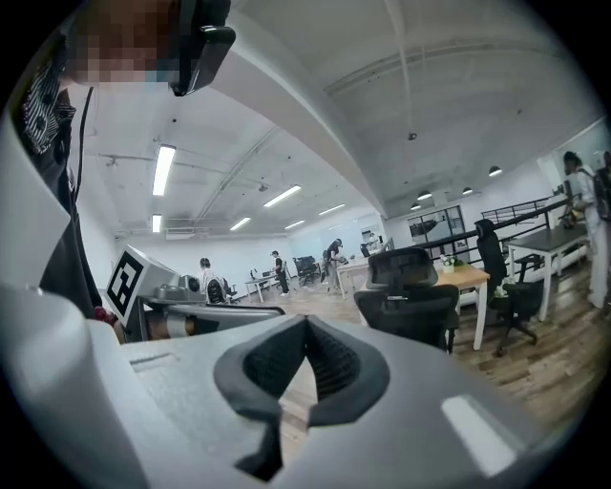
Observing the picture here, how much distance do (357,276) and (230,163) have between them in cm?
454.0

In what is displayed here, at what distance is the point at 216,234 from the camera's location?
5319 mm

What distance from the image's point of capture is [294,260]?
638.8cm

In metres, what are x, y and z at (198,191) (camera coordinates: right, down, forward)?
(-2.898, -1.426, 3.166)

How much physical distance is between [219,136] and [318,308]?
13.183 feet

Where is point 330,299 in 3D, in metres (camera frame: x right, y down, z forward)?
(0.624, 1.435, 3.635)

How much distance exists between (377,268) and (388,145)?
412.9 centimetres

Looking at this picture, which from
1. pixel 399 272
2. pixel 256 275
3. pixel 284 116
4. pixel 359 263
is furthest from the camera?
pixel 256 275

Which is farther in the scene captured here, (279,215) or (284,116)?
(279,215)

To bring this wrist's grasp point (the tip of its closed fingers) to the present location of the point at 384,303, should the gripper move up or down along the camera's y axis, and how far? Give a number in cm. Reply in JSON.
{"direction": "down", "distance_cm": 23.2}

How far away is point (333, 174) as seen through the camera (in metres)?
4.516

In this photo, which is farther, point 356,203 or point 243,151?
point 356,203

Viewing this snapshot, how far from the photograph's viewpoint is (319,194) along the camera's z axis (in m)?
5.956

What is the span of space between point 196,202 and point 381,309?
498.3 cm

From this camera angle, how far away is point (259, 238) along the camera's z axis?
22.084 feet

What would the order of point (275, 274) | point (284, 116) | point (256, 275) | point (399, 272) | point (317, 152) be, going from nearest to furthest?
point (399, 272) → point (284, 116) → point (317, 152) → point (275, 274) → point (256, 275)

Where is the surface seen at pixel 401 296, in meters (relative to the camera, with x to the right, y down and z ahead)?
(0.414, 0.226, 0.547)

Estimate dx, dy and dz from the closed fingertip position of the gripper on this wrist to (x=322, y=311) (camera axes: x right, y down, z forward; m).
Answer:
(0.337, 1.408, 2.867)

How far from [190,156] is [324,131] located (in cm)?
269.5

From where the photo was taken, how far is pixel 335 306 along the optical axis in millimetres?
3106

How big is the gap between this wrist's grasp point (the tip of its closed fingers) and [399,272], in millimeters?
610

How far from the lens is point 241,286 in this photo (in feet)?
18.920

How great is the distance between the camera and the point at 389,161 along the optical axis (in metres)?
3.886

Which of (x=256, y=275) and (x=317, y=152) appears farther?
(x=256, y=275)

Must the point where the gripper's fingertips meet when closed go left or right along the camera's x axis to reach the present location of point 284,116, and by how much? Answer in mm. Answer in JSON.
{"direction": "left", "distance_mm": 143}

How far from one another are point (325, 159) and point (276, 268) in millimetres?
4353

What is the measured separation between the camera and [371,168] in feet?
13.806
